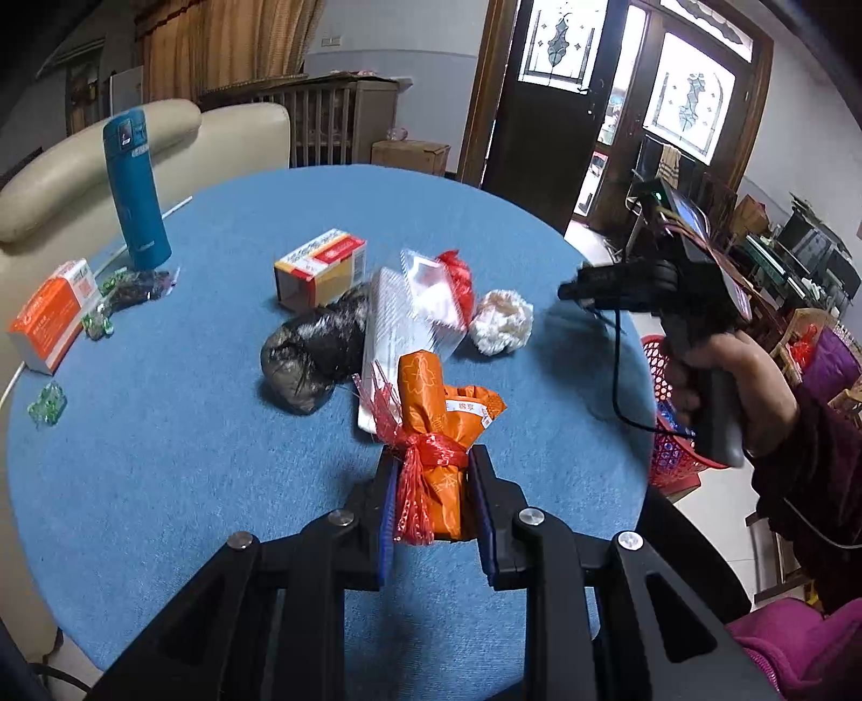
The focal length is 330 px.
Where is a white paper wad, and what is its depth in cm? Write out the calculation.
Pixel: (500, 320)
Edge pixels: (475, 314), (530, 335)
Size in pixels = sqrt((530 - 475)^2 + (335 - 314)^2) = 59 px
True size: about 4.9 cm
Distance = focal length * true size / size in pixels = 330 * 4.9 / 59 = 27.4 cm
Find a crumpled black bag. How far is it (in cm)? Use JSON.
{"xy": [312, 361], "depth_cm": 20.8}
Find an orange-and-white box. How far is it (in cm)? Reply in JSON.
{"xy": [320, 269], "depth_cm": 25.6}
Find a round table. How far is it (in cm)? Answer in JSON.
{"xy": [161, 431], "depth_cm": 18.4}
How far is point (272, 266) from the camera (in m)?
0.330
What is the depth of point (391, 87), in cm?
165.2
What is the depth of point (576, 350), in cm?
30.1
